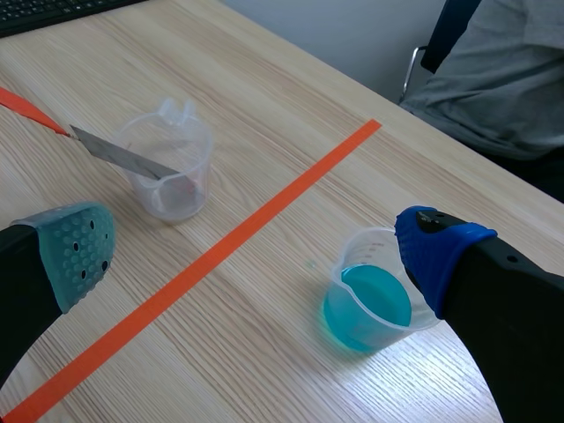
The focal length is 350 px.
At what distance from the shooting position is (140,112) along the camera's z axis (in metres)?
0.471

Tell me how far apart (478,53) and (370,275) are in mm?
586

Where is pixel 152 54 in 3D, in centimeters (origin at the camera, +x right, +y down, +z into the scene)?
(-21.6, -25.0, 55.0)

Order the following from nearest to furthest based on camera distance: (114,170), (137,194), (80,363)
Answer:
(80,363) → (137,194) → (114,170)

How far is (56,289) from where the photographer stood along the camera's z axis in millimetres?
88

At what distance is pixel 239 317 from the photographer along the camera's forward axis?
32.9cm

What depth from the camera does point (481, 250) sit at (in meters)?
0.080

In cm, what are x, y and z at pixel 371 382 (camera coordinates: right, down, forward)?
(7.7, 15.7, 31.1)

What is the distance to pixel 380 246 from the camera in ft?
1.041

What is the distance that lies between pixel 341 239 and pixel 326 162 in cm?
11.8

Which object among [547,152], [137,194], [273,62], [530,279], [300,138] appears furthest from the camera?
[547,152]

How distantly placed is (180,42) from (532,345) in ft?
2.101

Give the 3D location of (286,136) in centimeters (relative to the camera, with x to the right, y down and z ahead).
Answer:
(0.0, -10.3, 48.2)

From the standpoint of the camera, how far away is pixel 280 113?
50.9 cm

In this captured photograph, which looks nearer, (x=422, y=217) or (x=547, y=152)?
(x=422, y=217)

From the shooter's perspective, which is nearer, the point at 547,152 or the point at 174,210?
the point at 174,210

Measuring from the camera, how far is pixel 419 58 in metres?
0.898

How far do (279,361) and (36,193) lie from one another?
31.8cm

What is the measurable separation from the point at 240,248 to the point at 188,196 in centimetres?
7.8

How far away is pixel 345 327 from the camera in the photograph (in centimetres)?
30.0

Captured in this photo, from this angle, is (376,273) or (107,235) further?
(376,273)

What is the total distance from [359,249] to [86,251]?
253mm

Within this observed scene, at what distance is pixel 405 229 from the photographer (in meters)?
0.109
